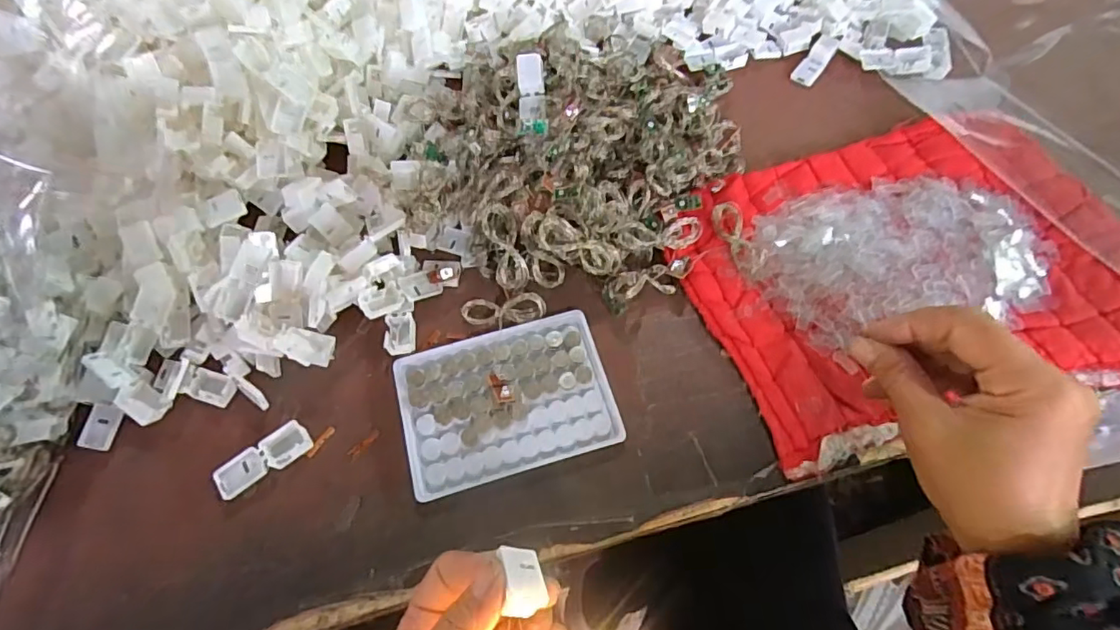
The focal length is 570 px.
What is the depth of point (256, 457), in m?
0.342
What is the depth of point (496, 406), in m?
0.355
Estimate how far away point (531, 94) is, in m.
0.397
